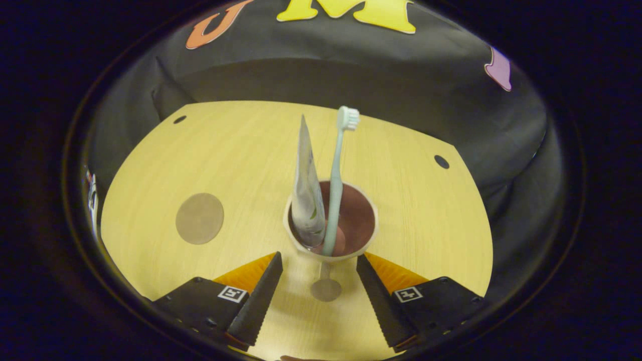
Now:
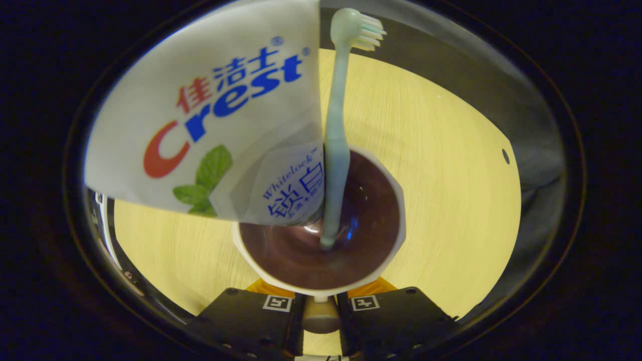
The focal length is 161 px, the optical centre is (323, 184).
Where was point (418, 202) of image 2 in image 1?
[263, 217]
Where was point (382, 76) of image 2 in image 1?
[276, 121]
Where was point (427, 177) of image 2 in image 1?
[278, 196]
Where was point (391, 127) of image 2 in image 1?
[257, 161]
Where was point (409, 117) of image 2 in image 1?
[279, 150]
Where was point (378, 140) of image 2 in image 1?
[240, 173]
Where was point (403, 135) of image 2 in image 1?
[264, 165]
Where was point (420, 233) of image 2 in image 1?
[265, 245]
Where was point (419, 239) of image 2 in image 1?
[264, 250]
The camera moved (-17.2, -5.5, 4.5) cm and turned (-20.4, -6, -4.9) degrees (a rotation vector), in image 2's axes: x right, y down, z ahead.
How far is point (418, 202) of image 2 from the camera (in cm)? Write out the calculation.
Match in image 1: (263, 217)
Lens distortion: too large to triangulate
Depth by eye ≈ 16.6 cm
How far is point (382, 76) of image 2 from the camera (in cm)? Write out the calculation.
Match in image 1: (276, 121)
Lens distortion: too large to triangulate
Depth by eye ≈ 22.6 cm
